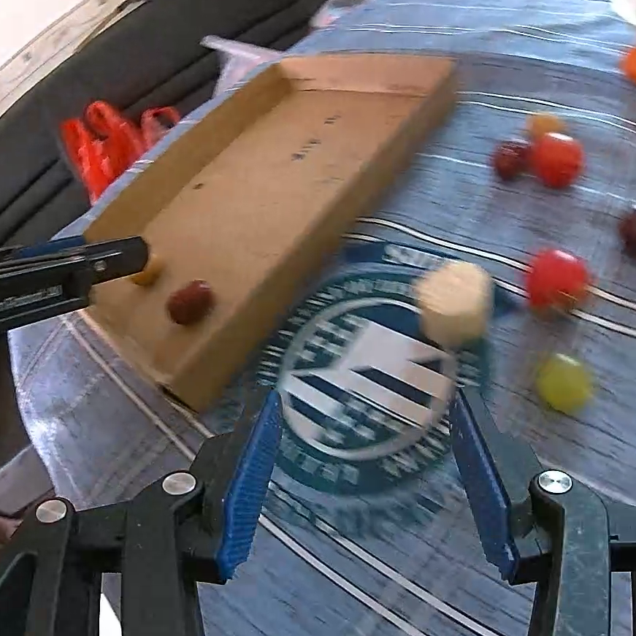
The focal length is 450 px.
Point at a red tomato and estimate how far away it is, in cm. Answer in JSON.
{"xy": [557, 277], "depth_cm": 18.2}
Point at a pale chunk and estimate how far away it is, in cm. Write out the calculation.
Pixel: (455, 301)
Edge pixels: (447, 261), (465, 345)
Apparent size = √((465 - 447)² + (345 - 261)²) = 86 px
Physical size ≈ 3.9 cm
Depth = focal length · physical size / apparent size = 450 · 3.9 / 86 = 20.4 cm
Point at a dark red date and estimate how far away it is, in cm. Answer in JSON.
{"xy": [190, 301], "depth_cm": 25.6}
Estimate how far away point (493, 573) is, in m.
0.137
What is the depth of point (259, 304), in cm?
22.3
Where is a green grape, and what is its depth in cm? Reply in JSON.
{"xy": [564, 382], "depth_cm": 16.3}
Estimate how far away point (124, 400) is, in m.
0.240
